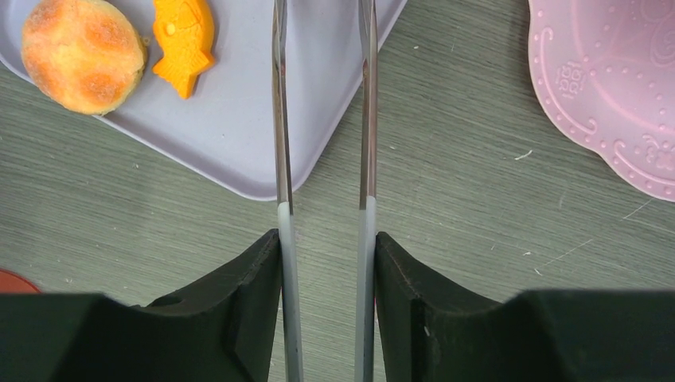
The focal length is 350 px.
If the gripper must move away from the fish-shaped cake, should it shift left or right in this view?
Right
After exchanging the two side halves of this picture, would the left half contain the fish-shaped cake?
No
